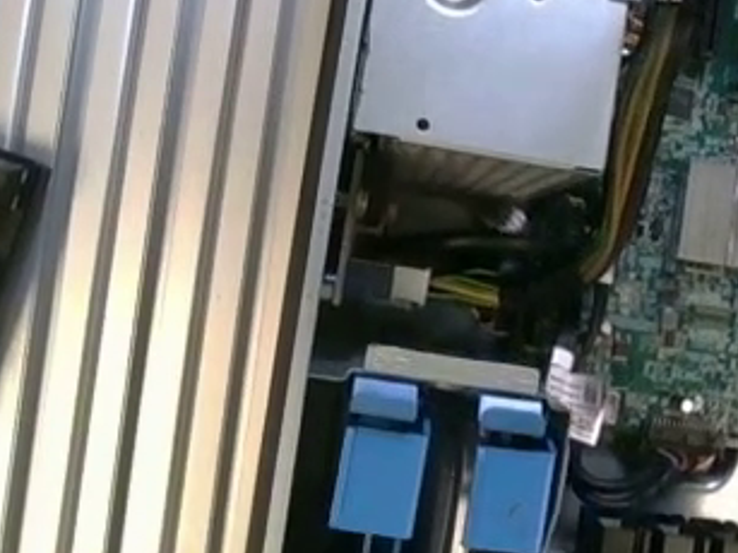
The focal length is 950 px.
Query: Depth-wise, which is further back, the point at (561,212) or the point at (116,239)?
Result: The point at (116,239).
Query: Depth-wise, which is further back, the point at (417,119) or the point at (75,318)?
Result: The point at (75,318).
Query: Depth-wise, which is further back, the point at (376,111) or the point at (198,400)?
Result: The point at (198,400).
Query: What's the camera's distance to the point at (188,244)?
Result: Roughly 39.5 cm.
